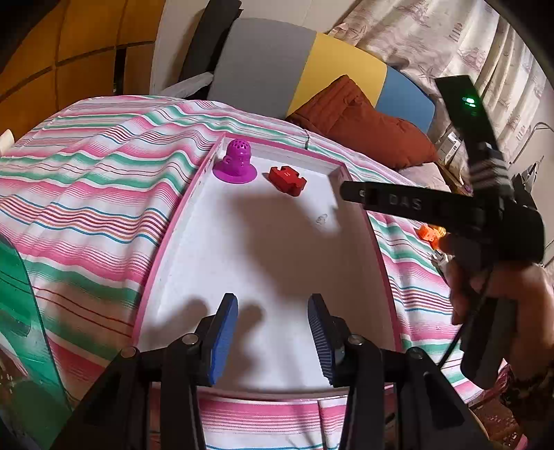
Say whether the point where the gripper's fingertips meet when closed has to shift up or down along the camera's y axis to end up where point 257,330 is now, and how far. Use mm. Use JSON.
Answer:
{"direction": "down", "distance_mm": 31}

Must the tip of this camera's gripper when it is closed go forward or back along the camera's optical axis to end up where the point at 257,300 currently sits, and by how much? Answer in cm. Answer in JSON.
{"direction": "forward", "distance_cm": 3.3}

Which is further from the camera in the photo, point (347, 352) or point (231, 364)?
point (231, 364)

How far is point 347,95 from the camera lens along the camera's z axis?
48.3 cm

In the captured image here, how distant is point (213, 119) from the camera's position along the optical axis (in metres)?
0.347

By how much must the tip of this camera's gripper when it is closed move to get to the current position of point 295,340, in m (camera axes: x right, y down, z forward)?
(0.018, 0.041, 0.021)

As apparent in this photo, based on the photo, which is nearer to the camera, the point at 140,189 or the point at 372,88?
the point at 140,189

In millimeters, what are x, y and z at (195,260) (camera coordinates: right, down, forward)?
(-64, 16, 170)

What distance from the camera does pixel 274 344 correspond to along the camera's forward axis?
0.475 ft

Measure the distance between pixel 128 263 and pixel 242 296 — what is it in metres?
0.097

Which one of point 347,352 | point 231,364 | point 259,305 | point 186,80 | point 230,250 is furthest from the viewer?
point 186,80

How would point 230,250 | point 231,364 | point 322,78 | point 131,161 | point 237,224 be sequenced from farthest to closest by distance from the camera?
point 322,78
point 131,161
point 237,224
point 230,250
point 231,364

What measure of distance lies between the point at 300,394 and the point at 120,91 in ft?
4.173

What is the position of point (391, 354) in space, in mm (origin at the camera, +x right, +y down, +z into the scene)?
(49, 47, 69)

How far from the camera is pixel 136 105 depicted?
1.123 feet

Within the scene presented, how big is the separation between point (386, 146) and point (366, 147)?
7.0 centimetres

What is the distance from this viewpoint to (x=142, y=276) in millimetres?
136

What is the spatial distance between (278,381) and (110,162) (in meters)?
0.314

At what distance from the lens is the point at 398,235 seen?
27.9 centimetres

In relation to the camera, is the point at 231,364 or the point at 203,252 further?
the point at 203,252

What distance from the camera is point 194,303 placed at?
14.7cm

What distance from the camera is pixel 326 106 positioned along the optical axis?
19.39 inches

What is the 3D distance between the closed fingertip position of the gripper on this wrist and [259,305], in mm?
36

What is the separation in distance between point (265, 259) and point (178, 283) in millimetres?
78

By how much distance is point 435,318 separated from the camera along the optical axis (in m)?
0.203

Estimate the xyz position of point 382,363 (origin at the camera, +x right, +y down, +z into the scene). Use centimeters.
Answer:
(4.0, 4.4, 6.0)

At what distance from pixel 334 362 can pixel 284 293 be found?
0.348ft
